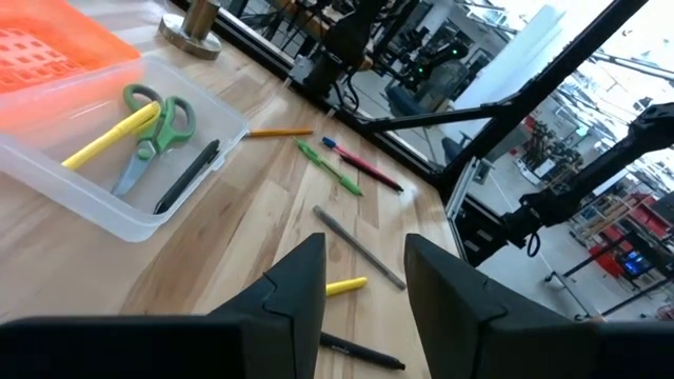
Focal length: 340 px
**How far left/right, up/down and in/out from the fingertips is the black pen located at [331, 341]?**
You'd move 18 mm to the left, 164 mm down and 134 mm forward.

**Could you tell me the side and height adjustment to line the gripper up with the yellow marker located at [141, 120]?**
About 200 mm to the left and 10 mm up.

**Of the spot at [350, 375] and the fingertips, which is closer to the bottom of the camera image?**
The spot at [350, 375] is nearer the bottom of the camera image than the fingertips.

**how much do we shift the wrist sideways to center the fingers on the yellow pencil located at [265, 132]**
Around 117 mm to the left.

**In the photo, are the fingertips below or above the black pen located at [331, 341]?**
The fingertips appear above the black pen located at [331, 341] in the photo.

